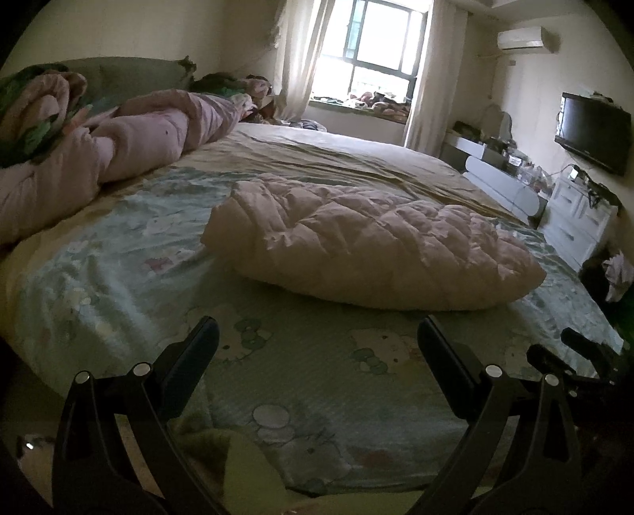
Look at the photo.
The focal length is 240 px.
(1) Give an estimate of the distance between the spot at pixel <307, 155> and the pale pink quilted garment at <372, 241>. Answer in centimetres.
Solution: 80 cm
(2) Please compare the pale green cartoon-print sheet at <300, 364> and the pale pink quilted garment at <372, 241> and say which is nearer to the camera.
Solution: the pale green cartoon-print sheet
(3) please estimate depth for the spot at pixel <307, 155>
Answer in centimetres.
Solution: 97 cm
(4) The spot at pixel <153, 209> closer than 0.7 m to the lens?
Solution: yes
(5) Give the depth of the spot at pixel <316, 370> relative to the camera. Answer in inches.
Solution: 9 in
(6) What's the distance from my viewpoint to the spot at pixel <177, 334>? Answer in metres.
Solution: 0.23 m
